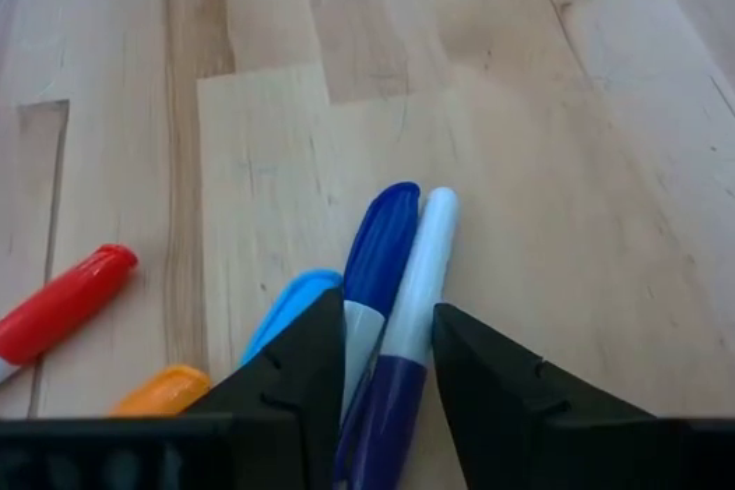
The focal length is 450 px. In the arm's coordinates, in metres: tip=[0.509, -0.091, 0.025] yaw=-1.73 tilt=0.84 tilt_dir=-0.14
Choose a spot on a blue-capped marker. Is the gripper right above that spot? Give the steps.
Blue-capped marker: pixel (383, 239)
Where the gripper would land: (389, 321)
Gap right in the image ≈ -0.001 m
Gap up in the image ≈ 0.020 m
Image right, in the arm's axes = (cos(yaw), sin(yaw)) = (cos(-1.73), sin(-1.73)) = (-0.159, -0.987)
Image up, in the arm's axes = (-sin(yaw), cos(yaw)) = (0.987, -0.159)
Move = gap right * image right + gap up * image up = -0.001 * (-0.159, -0.987) + 0.020 * (0.987, -0.159) = (0.020, -0.002) m
New position = tip + move = (0.509, -0.091) + (0.020, -0.002) = (0.529, -0.093) m
Length of the move = sqrt(0.020^2 + (-0.002)^2) = 0.02010 m
Lined up (within 0.02 m)? 0.02010 >= 0.02, so no
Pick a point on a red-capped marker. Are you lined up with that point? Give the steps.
Red-capped marker: pixel (51, 316)
Where the gripper would land: (389, 321)
Gap right in the image ≈ -0.083 m
Gap up in the image ≈ 0.001 m
Image right, in the arm's axes = (cos(yaw), sin(yaw)) = (cos(-1.73), sin(-1.73)) = (-0.159, -0.987)
Image up, in the arm's axes = (-sin(yaw), cos(yaw)) = (0.987, -0.159)
Move = gap right * image right + gap up * image up = -0.083 * (-0.159, -0.987) + 0.001 * (0.987, -0.159) = (0.014, 0.082) m
New position = tip + move = (0.509, -0.091) + (0.014, 0.082) = (0.523, -0.009) m
Length of the move = sqrt(0.014^2 + 0.082^2) = 0.083 m
Lined up (within 0.02 m)? 0.083 >= 0.02, so no
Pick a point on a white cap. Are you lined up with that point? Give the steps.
White cap: pixel (424, 260)
Where the gripper would land: (389, 321)
Gap right in the image ≈ 0.009 m
Gap up in the image ≈ 0.015 m
Image right, in the arm's axes = (cos(yaw), sin(yaw)) = (cos(-1.73), sin(-1.73)) = (-0.159, -0.987)
Image up, in the arm's axes = (-sin(yaw), cos(yaw)) = (0.987, -0.159)
Move = gap right * image right + gap up * image up = 0.009 * (-0.159, -0.987) + 0.015 * (0.987, -0.159) = (0.013, -0.011) m
New position = tip + move = (0.509, -0.091) + (0.013, -0.011) = (0.522, -0.102) m
Length of the move = sqrt(0.013^2 + (-0.011)^2) = 0.017 m
Lined up (within 0.02 m)? 0.017 < 0.02, so yes
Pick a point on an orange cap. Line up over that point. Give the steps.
Orange cap: pixel (162, 392)
Where the gripper would land: (389, 321)
Gap right in the image ≈ -0.052 m
Gap up in the image ≈ -0.016 m
Image right, in the arm's axes = (cos(yaw), sin(yaw)) = (cos(-1.73), sin(-1.73)) = (-0.159, -0.987)
Image up, in the arm's axes = (-sin(yaw), cos(yaw)) = (0.987, -0.159)
Move = gap right * image right + gap up * image up = -0.052 * (-0.159, -0.987) + (-0.016) * (0.987, -0.159) = (-0.008, 0.054) m
New position = tip + move = (0.509, -0.091) + (-0.008, 0.054) = (0.501, -0.037) m
Length of the move = sqrt((-0.008)^2 + 0.054^2) = 0.055 m
Lined up already (within 0.02 m)? 0.055 >= 0.02, so no
